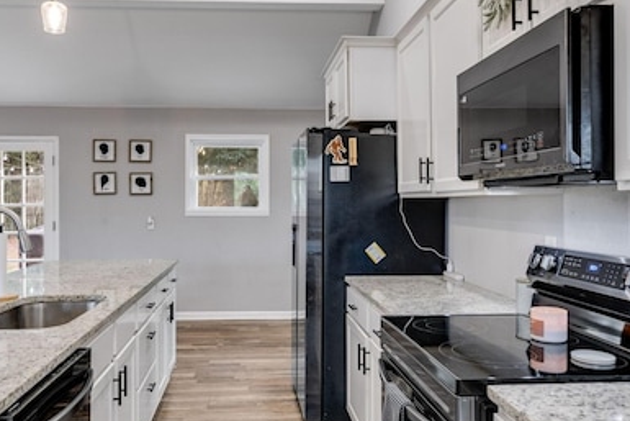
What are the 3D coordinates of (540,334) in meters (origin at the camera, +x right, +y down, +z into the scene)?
(0.66, 0.36, 1.63)

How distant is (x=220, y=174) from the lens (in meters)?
5.62

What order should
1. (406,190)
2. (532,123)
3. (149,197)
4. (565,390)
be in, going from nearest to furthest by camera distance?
1. (565,390)
2. (532,123)
3. (406,190)
4. (149,197)

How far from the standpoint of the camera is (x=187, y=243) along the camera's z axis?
5.52 m

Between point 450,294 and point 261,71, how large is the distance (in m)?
3.01

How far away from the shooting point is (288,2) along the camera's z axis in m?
3.57

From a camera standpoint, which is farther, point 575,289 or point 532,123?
point 575,289

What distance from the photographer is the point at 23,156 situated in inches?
211

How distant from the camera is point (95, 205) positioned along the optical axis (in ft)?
17.7

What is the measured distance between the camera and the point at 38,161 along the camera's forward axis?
538cm

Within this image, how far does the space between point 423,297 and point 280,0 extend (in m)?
2.25

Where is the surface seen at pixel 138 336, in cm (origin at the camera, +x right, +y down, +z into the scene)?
(-84, 60, 250)

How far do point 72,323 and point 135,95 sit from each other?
379cm

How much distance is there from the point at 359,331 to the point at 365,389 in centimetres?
27

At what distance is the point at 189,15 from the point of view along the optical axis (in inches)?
155

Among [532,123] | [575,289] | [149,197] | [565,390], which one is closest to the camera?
[565,390]

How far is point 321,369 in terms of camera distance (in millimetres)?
3045

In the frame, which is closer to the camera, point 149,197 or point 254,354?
point 254,354

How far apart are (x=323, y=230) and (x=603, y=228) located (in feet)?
4.81

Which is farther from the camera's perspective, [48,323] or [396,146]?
[396,146]

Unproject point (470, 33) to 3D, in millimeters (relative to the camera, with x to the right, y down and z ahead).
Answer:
(589, -676, 2046)

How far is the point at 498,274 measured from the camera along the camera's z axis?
2.52 meters

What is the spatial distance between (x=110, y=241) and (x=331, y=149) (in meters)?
3.40
